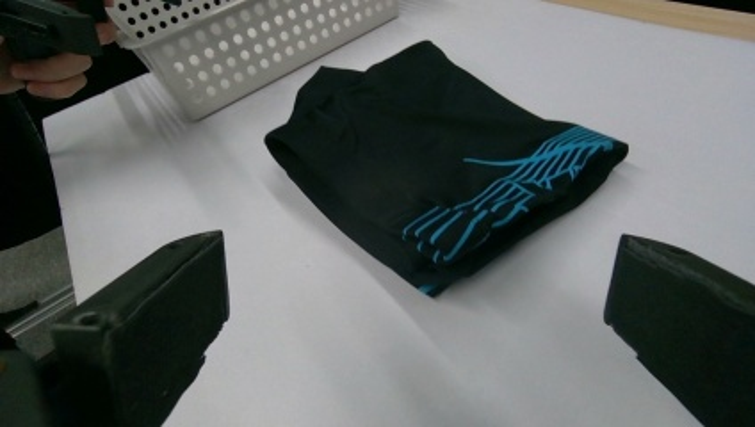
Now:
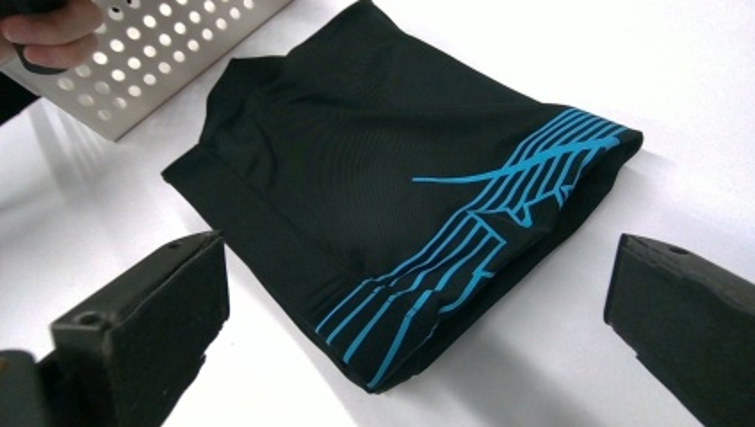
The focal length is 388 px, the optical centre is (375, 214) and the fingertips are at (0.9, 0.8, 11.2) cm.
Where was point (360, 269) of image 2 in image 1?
[430, 203]
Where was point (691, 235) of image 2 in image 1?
[663, 216]
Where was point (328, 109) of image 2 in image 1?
[398, 109]
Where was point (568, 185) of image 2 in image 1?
[578, 166]
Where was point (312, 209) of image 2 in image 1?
[387, 170]
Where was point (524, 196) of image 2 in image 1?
[546, 173]
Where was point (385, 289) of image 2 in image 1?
[452, 210]
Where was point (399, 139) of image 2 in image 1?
[454, 133]
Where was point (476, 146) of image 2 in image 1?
[511, 142]
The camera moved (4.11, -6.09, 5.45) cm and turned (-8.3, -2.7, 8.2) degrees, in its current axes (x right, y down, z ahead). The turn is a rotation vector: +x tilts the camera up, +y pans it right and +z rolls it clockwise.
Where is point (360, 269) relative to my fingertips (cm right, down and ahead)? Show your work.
Same point in image 1: (430, 203)
Lens distortion: small
With the camera's turn undone = (430, 203) rotated by (8.3, 2.7, -8.2) degrees = (444, 137)
Shift in y = 137 - 269 = -132 px
Pixels from centre = 137 - 214 = -77 px
Depth = (focal length * move down - pixels from centre * move ahead) / shift = (388 * (-6.09) - (-77) * 5.45) / (-132) = (-2362.92 - (-419.65)) / (-132) = -1943.27 / (-132) = 14.7 cm
Right of the camera = (x - centre x) * depth / focal length = (360 - 375) * 14.7 / 388 = -0.6 cm
Down from the camera = (y - centre y) * depth / focal length = (269 - 214) * 14.7 / 388 = 2.1 cm
From the fingertips = (right, down, depth) - fingertips = (-0.6, 2.1, 14.7) - (0.9, 0.8, 11.2) = (-1.5, 1.3, 3.5) cm
Would the fingertips close on that exact spot? no
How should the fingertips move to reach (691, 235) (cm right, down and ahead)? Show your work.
Same point in image 1: (663, 216)
Lens distortion: small
With the camera's turn undone = (663, 216) rotated by (8.3, 2.7, -8.2) degrees = (691, 114)
Shift in y = 114 - 235 = -121 px
Pixels from centre = 114 - 214 = -100 px
Depth = (focal length * move down - pixels from centre * move ahead) / shift = (388 * (-6.09) - (-100) * 5.45) / (-121) = (-2362.92 - (-545)) / (-121) = -1817.92 / (-121) = 15.0 cm
Right of the camera ≈ 12.4 cm
Down from the camera ≈ 0.8 cm
From the fingertips = (right, down, depth) - fingertips = (12.4, 0.8, 15.0) - (0.9, 0.8, 11.2) = (11.5, 0.0, 3.8) cm
Would the fingertips close on that exact spot? no
